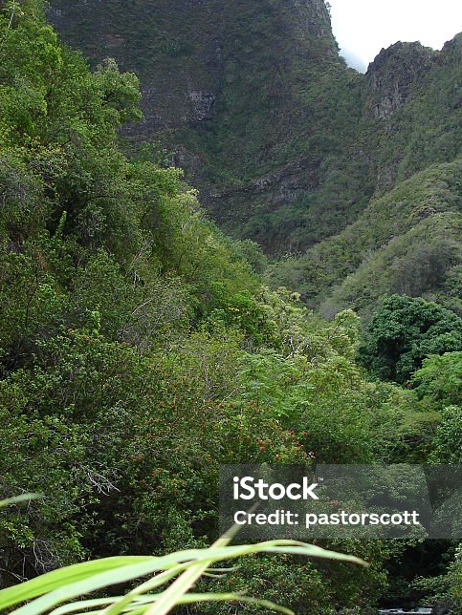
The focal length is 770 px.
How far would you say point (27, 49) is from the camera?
57.0 feet

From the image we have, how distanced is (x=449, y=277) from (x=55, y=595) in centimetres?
4292

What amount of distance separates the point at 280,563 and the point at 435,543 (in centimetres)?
1134

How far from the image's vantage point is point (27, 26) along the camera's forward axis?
19010 millimetres

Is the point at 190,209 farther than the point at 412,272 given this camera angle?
No

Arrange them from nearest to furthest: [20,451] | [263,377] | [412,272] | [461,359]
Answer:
[20,451]
[263,377]
[461,359]
[412,272]

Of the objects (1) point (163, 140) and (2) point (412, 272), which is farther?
(1) point (163, 140)

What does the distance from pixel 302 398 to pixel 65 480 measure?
5599mm

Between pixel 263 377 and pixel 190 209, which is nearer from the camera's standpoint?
pixel 263 377

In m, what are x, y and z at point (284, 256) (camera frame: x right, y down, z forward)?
(4.56, -4.33, 65.71)

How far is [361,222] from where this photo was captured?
61942 mm

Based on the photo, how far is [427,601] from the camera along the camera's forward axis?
18.5 meters

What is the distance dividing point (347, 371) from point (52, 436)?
46.5ft

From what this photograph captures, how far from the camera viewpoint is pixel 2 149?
11830 mm

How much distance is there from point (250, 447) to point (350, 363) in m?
12.8

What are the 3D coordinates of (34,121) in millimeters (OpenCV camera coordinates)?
(-4105, -3889, 16407)

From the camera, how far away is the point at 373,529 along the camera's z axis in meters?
11.6

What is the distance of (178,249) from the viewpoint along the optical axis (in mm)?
21865

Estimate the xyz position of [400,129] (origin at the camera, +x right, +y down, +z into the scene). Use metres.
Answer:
(16.39, -17.22, 75.01)

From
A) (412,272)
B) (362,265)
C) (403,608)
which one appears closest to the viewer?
(403,608)

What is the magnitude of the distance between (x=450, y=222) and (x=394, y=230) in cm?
525

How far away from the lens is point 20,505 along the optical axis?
834 cm

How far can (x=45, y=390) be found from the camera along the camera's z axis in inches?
398
